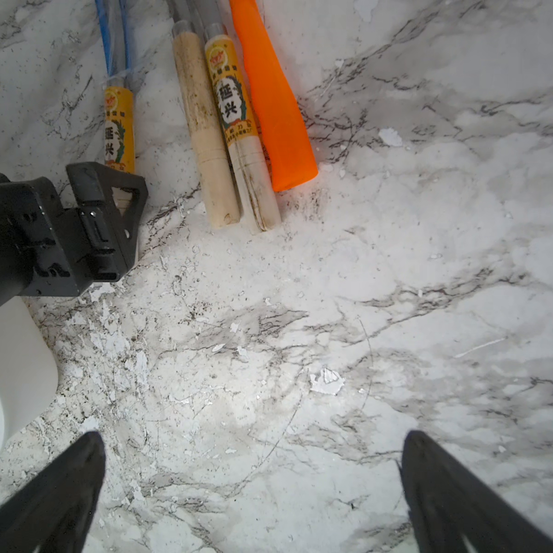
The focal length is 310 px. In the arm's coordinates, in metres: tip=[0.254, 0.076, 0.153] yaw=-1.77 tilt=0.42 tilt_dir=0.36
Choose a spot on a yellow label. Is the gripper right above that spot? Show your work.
Yellow label: pixel (226, 72)
Spot straight below the gripper: (292, 323)
Gap right in the picture ≈ -0.045 m
Gap up in the picture ≈ 0.164 m
Picture right, in the arm's axes = (cos(yaw), sin(yaw)) = (cos(-1.77), sin(-1.77)) = (-0.198, -0.980)
Picture up, in the arm's axes = (-sin(yaw), cos(yaw)) = (0.980, -0.198)
Move = gap right × picture right + gap up × picture up = -0.045 × (-0.198, -0.980) + 0.164 × (0.980, -0.198) = (0.170, 0.012) m
Goal = tip + move = (0.254, 0.076) + (0.170, 0.012) = (0.424, 0.088) m
Distance to move = √(0.170² + 0.012²) = 0.170 m
Lined up (within 0.02 m)? 0.170 ≥ 0.02, so no
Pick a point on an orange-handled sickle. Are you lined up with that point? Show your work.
Orange-handled sickle: pixel (284, 131)
Spot straight below the gripper: (292, 323)
Gap right in the picture ≈ -0.005 m
Gap up in the picture ≈ 0.127 m
Picture right, in the arm's axes = (cos(yaw), sin(yaw)) = (cos(-1.77), sin(-1.77)) = (-0.198, -0.980)
Picture up, in the arm's axes = (-sin(yaw), cos(yaw)) = (0.980, -0.198)
Move = gap right × picture right + gap up × picture up = -0.005 × (-0.198, -0.980) + 0.127 × (0.980, -0.198) = (0.125, -0.020) m
Goal = tip + move = (0.254, 0.076) + (0.125, -0.020) = (0.379, 0.056) m
Distance to move = √(0.125² + (-0.020)²) = 0.127 m
Lined up (within 0.02 m)? 0.127 ≥ 0.02, so no
